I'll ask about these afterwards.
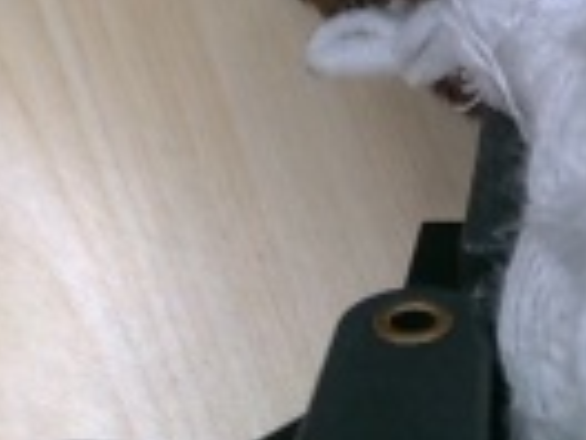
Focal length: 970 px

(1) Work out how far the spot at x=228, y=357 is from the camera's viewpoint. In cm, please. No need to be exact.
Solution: 15
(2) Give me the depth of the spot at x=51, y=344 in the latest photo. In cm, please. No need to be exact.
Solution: 16
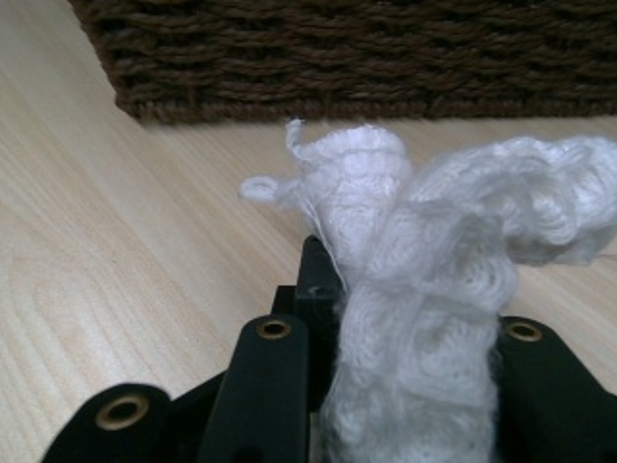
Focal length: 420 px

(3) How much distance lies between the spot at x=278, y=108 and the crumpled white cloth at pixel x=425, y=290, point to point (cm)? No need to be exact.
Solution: 13
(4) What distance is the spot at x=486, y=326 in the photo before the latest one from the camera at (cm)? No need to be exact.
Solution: 7
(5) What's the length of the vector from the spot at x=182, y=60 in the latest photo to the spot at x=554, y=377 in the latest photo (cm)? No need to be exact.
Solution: 15
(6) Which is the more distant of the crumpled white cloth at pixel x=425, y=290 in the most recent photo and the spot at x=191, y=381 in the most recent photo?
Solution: spot at x=191, y=381 in the most recent photo
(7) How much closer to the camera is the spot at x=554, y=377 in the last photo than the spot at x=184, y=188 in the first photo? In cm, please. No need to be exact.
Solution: 10
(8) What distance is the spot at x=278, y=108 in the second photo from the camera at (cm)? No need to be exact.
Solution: 18
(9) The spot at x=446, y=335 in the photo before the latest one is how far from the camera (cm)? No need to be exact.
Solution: 7
